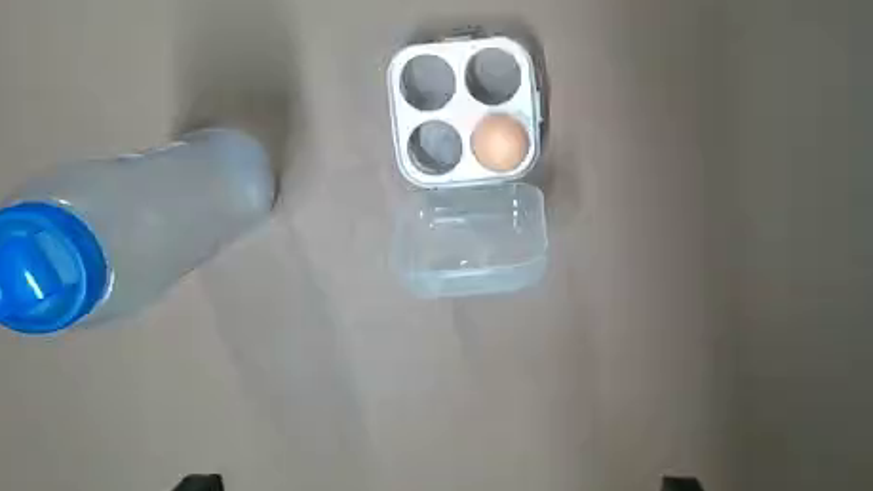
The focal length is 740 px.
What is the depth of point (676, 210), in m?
0.568
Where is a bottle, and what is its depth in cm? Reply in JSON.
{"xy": [96, 236], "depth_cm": 35.9}
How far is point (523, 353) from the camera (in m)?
0.602
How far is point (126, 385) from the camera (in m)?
0.624
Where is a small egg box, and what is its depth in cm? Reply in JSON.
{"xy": [451, 84], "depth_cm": 53.1}
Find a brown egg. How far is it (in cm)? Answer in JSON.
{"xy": [503, 137], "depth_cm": 50.9}
